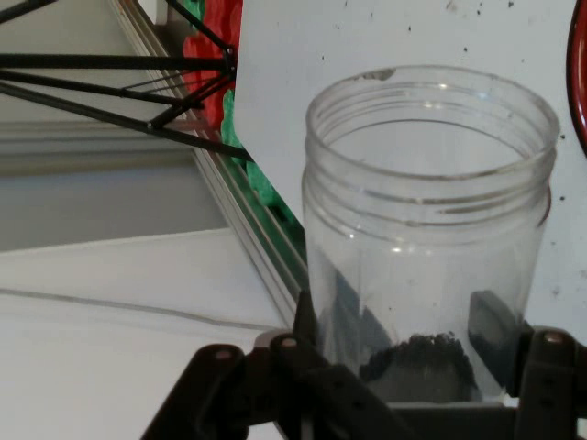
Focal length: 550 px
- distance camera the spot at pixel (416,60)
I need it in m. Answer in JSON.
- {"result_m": 0.431}
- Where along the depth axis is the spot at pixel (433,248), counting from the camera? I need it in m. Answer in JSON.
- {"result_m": 0.125}
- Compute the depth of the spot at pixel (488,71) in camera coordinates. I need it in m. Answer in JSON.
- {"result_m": 0.365}
